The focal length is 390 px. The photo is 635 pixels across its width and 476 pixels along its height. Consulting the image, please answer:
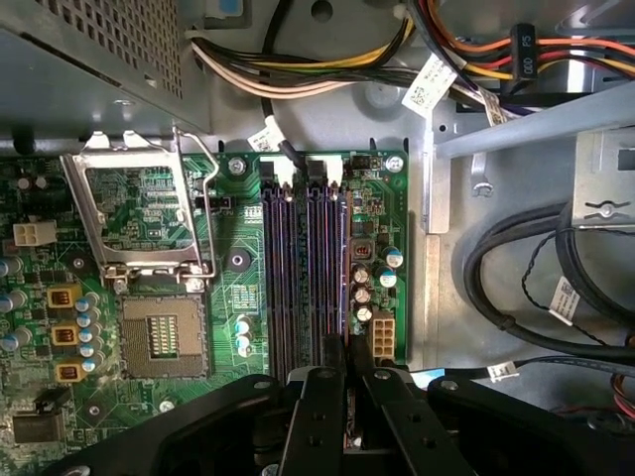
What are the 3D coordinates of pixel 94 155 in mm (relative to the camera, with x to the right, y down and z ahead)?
(-87, -34, 152)

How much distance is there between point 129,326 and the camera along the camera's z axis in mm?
186

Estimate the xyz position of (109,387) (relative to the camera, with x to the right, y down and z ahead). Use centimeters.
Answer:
(-10.3, 7.2, 19.2)

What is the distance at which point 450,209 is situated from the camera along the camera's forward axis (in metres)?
0.20

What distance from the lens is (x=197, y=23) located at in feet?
0.55

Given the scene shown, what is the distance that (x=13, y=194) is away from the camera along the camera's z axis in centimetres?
17.7

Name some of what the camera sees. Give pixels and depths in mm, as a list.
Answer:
- white connector (384, 336): 181 mm
- open processor socket (160, 338): 189 mm
- ram (344, 260): 177 mm

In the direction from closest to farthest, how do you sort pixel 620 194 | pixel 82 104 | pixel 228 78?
pixel 82 104 → pixel 620 194 → pixel 228 78

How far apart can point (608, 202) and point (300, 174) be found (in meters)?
0.12

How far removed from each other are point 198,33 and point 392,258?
0.13m

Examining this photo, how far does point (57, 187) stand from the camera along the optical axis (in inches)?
6.93

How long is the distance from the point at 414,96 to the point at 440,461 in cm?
13.0

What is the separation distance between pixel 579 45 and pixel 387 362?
0.16 m

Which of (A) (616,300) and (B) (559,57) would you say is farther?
(A) (616,300)

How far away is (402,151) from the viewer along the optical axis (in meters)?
0.18

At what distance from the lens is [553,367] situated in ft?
0.69

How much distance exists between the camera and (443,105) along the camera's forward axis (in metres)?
0.18

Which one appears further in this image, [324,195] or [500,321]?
[500,321]
